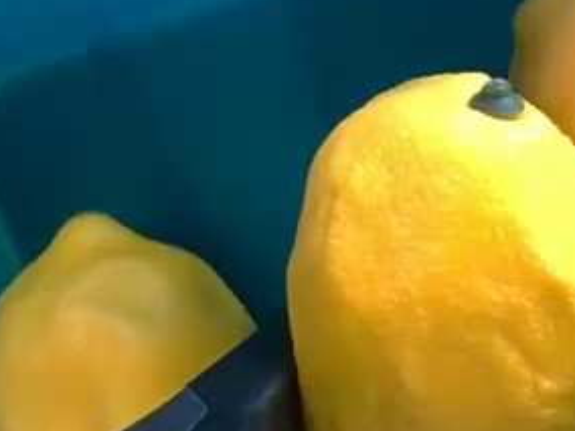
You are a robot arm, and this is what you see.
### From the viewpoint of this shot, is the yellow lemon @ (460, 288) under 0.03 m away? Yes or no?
No

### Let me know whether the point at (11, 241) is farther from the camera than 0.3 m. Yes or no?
No

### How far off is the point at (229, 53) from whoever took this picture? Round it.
Approx. 0.15 m

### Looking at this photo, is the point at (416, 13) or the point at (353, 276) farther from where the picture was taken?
The point at (416, 13)

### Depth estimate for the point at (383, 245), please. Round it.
Approx. 0.08 m

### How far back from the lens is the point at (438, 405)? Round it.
Approx. 0.08 m

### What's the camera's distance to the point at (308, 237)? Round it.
Approx. 0.08 m

